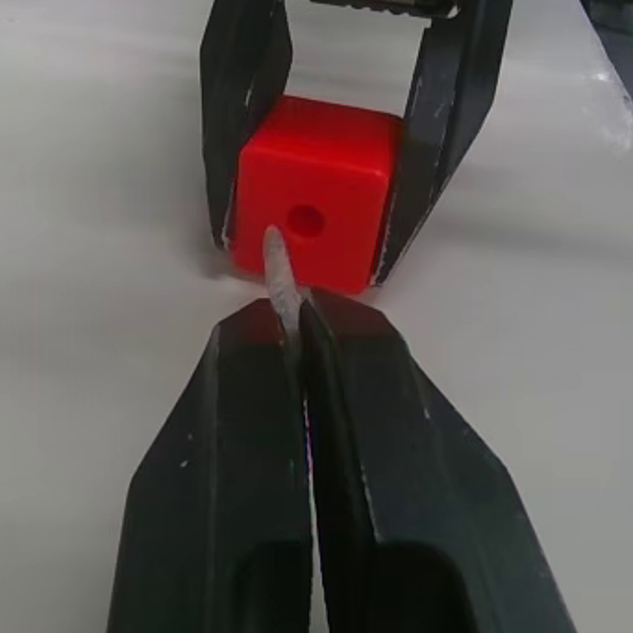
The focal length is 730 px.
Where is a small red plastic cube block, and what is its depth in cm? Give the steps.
Pixel: (319, 163)
Edges: (238, 178), (383, 207)
Apparent span = sqrt((383 - 238)**2 + (207 - 178)**2) = 148 px
True span ~ 2.9 cm
Depth = focal length * true span / apparent span = 730 * 2.9 / 148 = 14.3 cm
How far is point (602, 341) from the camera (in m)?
0.15
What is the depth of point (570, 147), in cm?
20.5
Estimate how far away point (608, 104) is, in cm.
22.6
